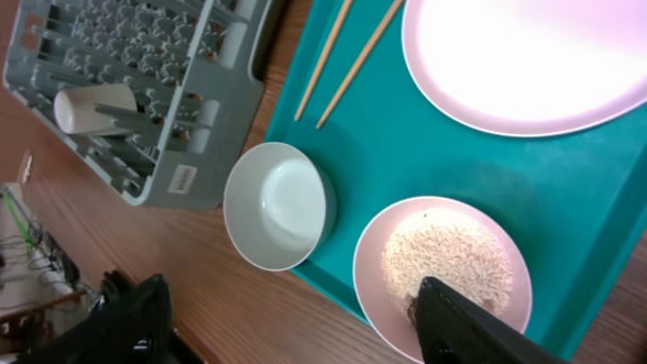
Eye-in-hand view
(1) Is the rice currently positioned left of the claw? Write 1 for yes and 0 for no.
Solution: 0
(2) Which lateral direction decreases the gripper's distance from the teal tray at column 557, row 186?
Solution: Right
(3) Which vertical direction in the image should the gripper move in to line up with the white plate at column 526, row 37?
Solution: Up
